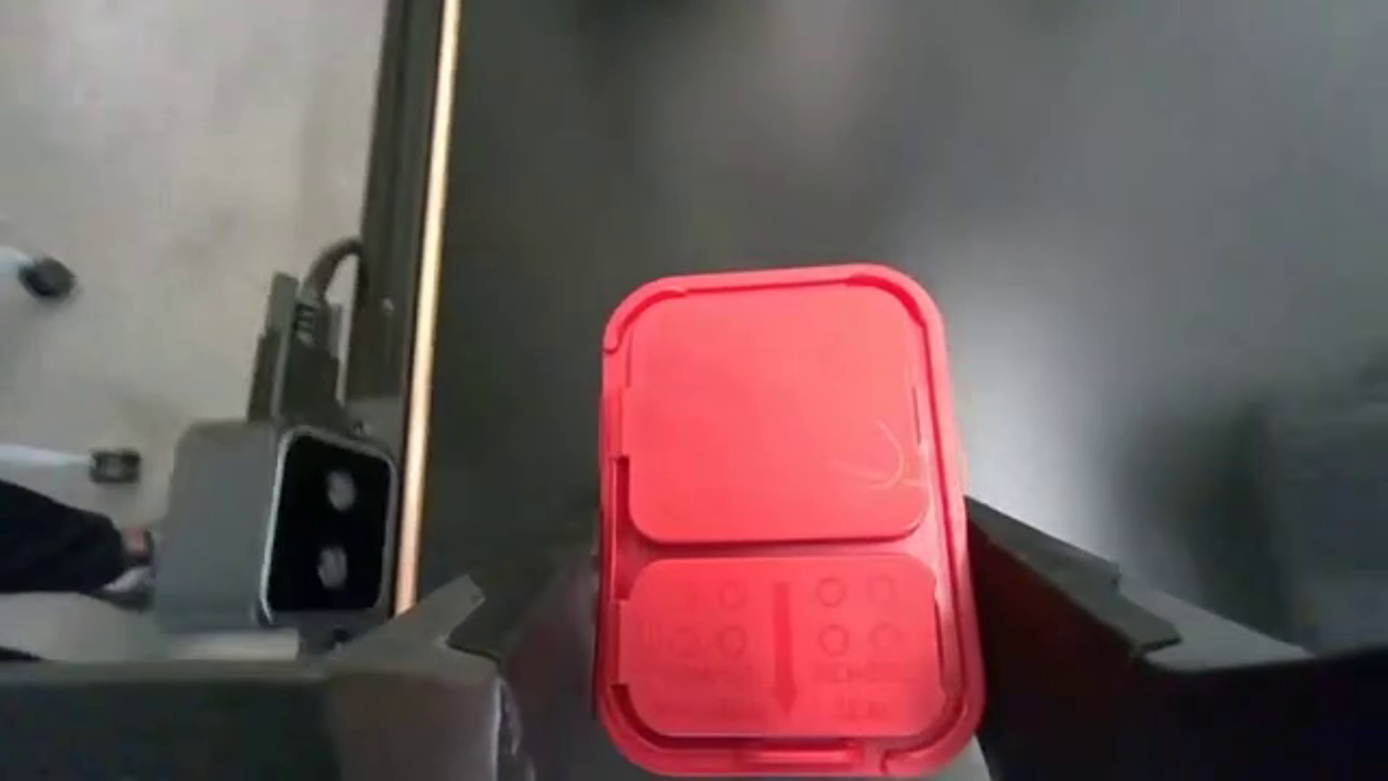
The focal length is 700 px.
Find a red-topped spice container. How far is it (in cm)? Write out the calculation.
Pixel: (781, 521)
Edge pixels: (601, 520), (966, 520)
Apparent size = 966 − 601 = 365 px
Real size ≈ 4.6 cm
Depth = focal length × real size ÷ apparent size = 700 × 4.6 ÷ 365 = 8.8 cm
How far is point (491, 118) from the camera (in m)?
0.232
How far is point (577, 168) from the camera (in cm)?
22.4
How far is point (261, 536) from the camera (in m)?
0.144
